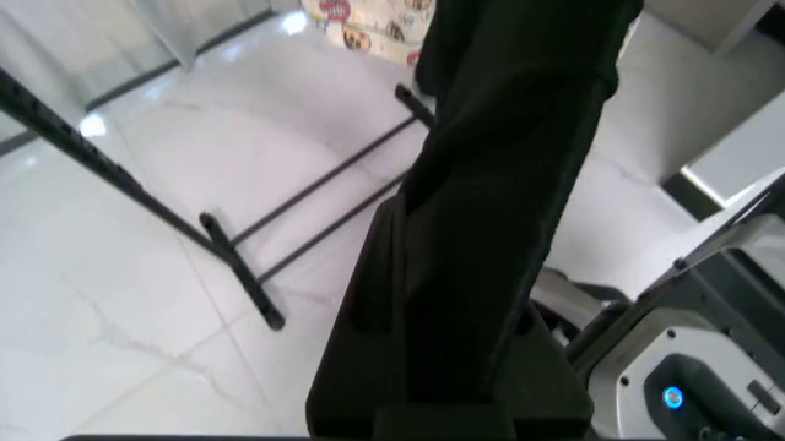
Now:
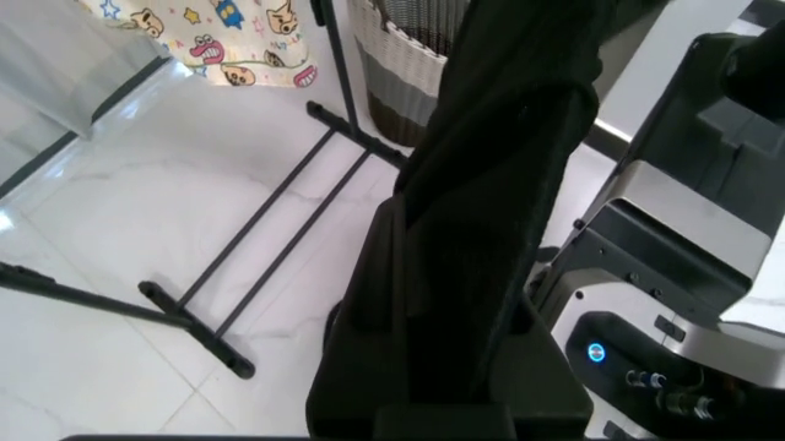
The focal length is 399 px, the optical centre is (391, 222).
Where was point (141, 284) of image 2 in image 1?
[202, 215]
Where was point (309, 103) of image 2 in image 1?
[399, 86]
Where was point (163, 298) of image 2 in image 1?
[218, 233]
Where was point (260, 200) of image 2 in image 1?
[328, 167]
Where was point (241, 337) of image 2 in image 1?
[279, 289]
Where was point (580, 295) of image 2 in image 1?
[672, 334]
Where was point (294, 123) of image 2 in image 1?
[379, 102]
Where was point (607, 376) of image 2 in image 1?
[681, 428]
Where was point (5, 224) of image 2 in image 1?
[100, 130]
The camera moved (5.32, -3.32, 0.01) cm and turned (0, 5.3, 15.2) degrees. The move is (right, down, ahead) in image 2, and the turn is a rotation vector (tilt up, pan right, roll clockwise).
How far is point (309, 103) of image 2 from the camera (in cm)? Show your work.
Same point in image 1: (399, 86)
Lens distortion: small
Without the rotation = (399, 86) rotated by (0, -5.3, -15.2) degrees = (326, 93)
Parallax in x = 326 - 309 = 17 px
Pixels from centre = 326 - 391 = -65 px
Depth = (focal length * move right - pixels from centre * move ahead) / parallax = (399 * 5.32 - (-65) * 0.01) / 17 = (2122.68 - (-0.65)) / 17 = 2123.33 / 17 = 124.9 cm
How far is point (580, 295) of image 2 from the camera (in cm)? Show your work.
Same point in image 1: (672, 334)
Lens distortion: small
Without the rotation = (672, 334) rotated by (0, -5.3, -15.2) degrees = (638, 259)
Parallax in x = 638 - 580 = 58 px
Pixels from centre = 638 - 391 = 247 px
Depth = (focal length * move right - pixels from centre * move ahead) / parallax = (399 * 5.32 - 247 * 0.01) / 58 = (2122.68 - 2.47) / 58 = 2120.21 / 58 = 36.6 cm
